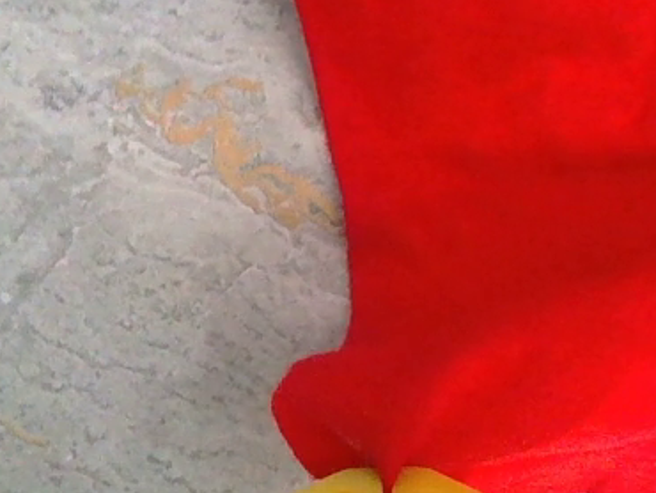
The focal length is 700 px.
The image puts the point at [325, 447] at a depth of 0.12 m.
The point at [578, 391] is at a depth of 0.13 m.
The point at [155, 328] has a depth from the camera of 0.14 m.
